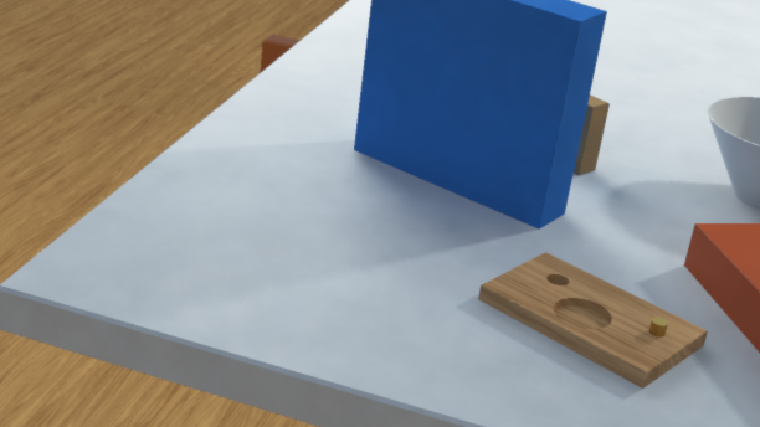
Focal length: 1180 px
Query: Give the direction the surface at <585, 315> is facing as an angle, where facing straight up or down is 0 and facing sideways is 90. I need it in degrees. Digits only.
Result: 1
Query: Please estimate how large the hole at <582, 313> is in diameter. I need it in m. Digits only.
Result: 0.033
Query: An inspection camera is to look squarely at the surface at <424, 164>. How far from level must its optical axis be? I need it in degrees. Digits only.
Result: 0
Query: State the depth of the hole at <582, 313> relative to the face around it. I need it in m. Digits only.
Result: 0.005
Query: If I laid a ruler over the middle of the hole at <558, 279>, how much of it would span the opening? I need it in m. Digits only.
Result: 0.013
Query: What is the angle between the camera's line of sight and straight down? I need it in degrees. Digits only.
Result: 63
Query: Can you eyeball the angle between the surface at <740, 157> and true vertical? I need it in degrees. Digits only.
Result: 30
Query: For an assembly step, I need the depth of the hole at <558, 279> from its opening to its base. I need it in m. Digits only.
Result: 0.005
